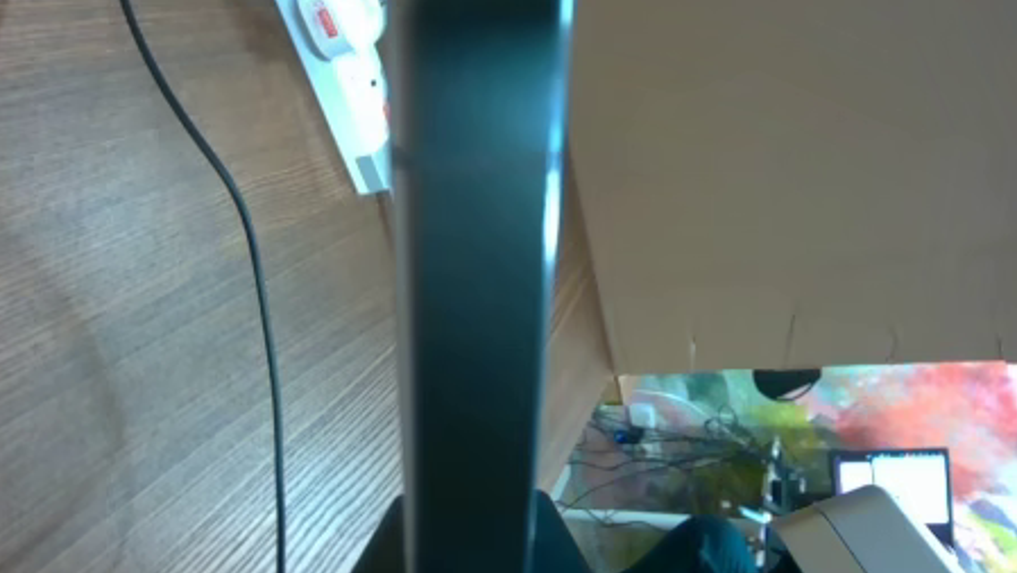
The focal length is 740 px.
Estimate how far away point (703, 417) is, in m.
2.517
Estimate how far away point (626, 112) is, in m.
0.846
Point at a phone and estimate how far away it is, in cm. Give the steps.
Location: (481, 200)
Opposite edges: (399, 269), (553, 269)
Apparent size = 553 - 399 = 154 px
True size ≈ 1.0 cm
Distance from the camera = focal length × true size / apparent size = 740 × 1.0 / 154 = 4.8 cm
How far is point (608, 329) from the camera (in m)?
0.984
